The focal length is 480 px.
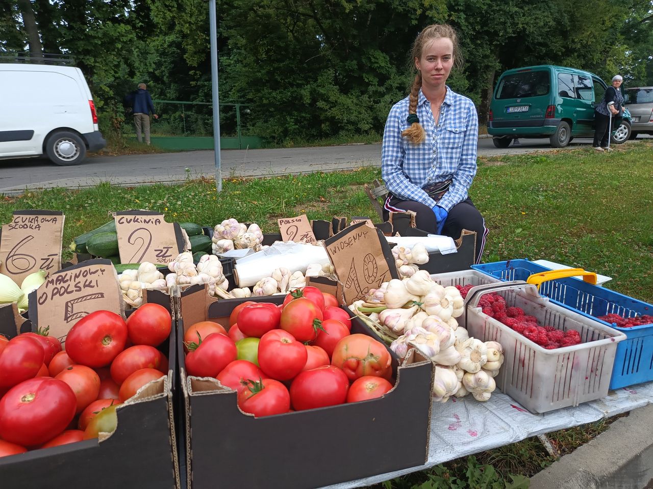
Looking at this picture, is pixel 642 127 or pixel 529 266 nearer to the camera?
pixel 529 266

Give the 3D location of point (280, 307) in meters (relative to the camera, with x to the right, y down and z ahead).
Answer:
(-0.16, 0.22, 1.67)

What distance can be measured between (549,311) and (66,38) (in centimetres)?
1452

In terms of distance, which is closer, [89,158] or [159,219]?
[159,219]

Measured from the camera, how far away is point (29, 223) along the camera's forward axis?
251 cm

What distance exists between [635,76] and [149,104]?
33.9 m

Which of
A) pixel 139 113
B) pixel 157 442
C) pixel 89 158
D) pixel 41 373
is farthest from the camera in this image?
pixel 139 113

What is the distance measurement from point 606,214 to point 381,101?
12.8 m

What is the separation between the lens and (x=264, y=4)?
54.3ft

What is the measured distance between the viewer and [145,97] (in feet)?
49.1

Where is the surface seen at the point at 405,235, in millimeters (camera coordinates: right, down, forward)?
(462, -52, 2799)

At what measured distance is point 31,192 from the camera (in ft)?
20.2

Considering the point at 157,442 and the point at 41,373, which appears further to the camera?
the point at 41,373

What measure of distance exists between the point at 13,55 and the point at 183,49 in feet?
44.0

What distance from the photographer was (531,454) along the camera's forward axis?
6.86ft

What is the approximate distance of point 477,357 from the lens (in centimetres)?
164

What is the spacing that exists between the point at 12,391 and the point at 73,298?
2.10 feet

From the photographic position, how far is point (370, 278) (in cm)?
218

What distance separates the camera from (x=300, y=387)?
1.30 meters

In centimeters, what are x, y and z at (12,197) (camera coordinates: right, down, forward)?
(-399, -60, 610)

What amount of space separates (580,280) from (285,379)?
5.54 ft

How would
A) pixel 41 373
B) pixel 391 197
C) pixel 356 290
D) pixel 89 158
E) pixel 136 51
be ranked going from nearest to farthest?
pixel 41 373
pixel 356 290
pixel 391 197
pixel 89 158
pixel 136 51

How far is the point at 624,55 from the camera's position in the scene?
24078 millimetres
